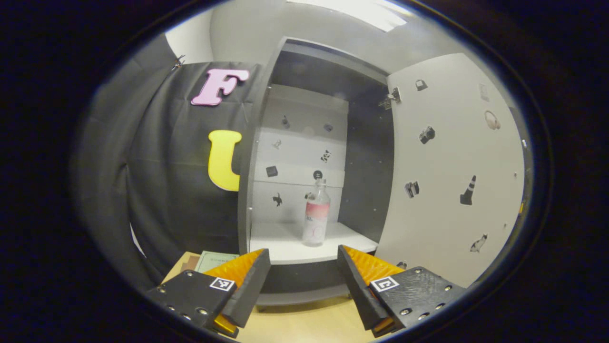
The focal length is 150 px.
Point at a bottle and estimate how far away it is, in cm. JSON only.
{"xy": [316, 215], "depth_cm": 37.4}
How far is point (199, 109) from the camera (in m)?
0.616
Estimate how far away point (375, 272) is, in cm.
8.5
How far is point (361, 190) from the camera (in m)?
0.517
